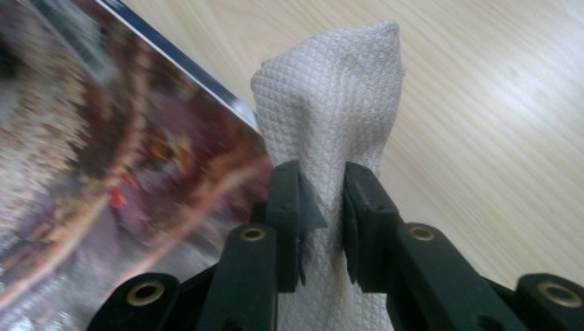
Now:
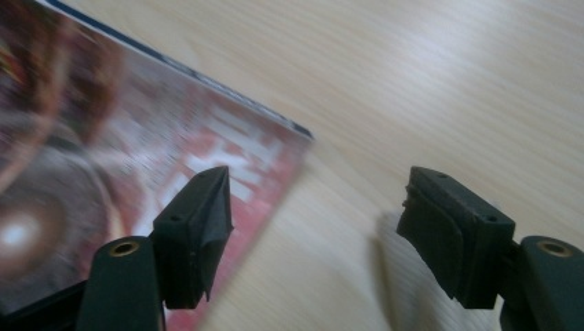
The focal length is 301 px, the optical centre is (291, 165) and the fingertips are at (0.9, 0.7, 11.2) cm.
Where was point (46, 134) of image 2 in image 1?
[190, 230]
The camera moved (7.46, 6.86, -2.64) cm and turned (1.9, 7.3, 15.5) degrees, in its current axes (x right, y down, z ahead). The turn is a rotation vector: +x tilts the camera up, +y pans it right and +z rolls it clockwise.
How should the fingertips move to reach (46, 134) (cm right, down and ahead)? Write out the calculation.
In image 1: (190, 230)
Lens distortion: small
Corrected for the turn = (190, 230) rotated by (-1.9, -7.3, -15.5) degrees = (169, 275)
Disparity in y = 275 - 134 = 141 px
Pixels from centre = 275 - 165 = 110 px
Depth = (focal length · move down - pixels from centre · move ahead) / disparity = (301 · 6.86 - 110 · (-2.64)) / 141 = (2064.86 - (-290.4)) / 141 = 2355.26 / 141 = 16.7 cm
Right of the camera ≈ -13.8 cm
Down from the camera ≈ -1.7 cm
Offset = (right, down, depth) - fingertips = (-13.8, -1.7, 16.7) - (0.9, 0.7, 11.2) = (-14.7, -2.4, 5.5) cm
Would closing now pinch that exact spot? no
